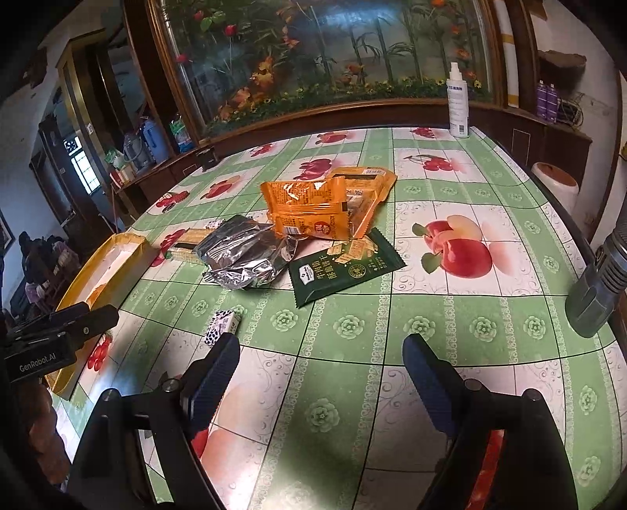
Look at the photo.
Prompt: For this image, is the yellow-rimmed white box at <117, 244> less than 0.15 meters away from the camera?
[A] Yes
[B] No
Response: B

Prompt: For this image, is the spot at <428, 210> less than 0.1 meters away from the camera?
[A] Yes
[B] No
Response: B

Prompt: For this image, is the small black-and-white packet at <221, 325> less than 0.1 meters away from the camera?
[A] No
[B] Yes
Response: A

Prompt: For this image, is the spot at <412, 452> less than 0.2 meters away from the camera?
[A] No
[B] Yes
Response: B

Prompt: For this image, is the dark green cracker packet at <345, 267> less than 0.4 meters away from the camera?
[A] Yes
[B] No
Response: A

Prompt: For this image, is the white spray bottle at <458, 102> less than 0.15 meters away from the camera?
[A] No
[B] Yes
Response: A

